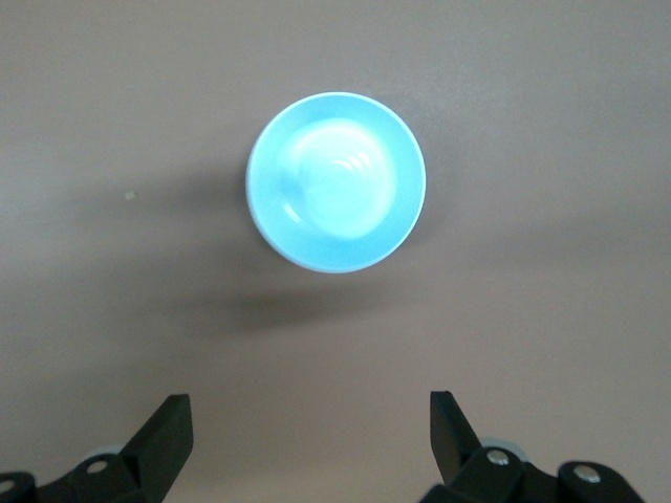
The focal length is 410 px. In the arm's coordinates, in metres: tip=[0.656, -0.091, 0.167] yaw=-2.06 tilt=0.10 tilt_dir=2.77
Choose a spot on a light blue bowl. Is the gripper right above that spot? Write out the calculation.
Light blue bowl: pixel (337, 178)
Where the gripper would land: (320, 281)
Gap right in the picture ~ 0.015 m
Gap up in the picture ~ 0.083 m
Picture right, in the arm's axes = (cos(yaw), sin(yaw)) = (cos(-2.06), sin(-2.06)) = (-0.470, -0.883)
Picture up, in the arm's axes = (-sin(yaw), cos(yaw)) = (0.883, -0.470)
Move = gap right * picture right + gap up * picture up = 0.015 * (-0.470, -0.883) + 0.083 * (0.883, -0.470) = (0.066, -0.052) m
New position = tip + move = (0.656, -0.091) + (0.066, -0.052) = (0.722, -0.143) m
Length of the move = sqrt(0.066**2 + (-0.052)**2) = 0.084 m
Lined up (within 0.02 m)? 0.084 >= 0.02, so no
